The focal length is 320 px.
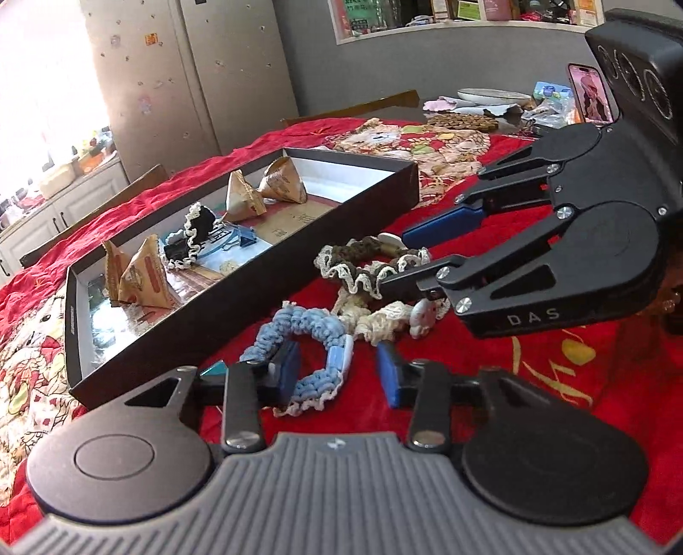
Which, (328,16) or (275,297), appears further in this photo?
(328,16)

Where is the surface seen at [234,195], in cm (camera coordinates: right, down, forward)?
(-10.3, -7.6, 30.2)

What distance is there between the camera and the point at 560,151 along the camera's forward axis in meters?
0.134

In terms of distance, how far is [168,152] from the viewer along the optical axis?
1.199 m

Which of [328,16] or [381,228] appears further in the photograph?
[328,16]

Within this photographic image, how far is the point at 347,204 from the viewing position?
226mm

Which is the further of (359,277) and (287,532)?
(359,277)

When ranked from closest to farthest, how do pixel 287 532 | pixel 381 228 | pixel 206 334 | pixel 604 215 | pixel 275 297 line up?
1. pixel 287 532
2. pixel 604 215
3. pixel 206 334
4. pixel 275 297
5. pixel 381 228

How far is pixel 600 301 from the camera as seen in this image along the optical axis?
0.079 m

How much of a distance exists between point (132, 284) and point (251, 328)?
110mm

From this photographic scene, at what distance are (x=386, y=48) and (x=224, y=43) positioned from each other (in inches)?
29.62

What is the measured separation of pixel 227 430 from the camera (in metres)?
0.063

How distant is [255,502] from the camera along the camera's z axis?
0.042 meters

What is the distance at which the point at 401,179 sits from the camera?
26.2 cm

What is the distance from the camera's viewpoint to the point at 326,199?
323 millimetres

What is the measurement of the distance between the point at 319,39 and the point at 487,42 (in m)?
0.838

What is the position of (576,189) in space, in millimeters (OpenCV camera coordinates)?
(108, -37, 111)

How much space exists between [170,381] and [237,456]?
0.143 ft

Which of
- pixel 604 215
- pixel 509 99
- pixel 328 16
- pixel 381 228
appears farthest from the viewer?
pixel 328 16

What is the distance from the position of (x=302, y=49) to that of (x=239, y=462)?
1.702 metres

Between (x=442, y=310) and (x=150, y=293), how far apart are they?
211 millimetres

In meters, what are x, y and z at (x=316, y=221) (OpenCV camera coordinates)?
(-0.014, -0.034, 0.212)

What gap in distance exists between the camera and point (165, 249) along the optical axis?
0.909ft
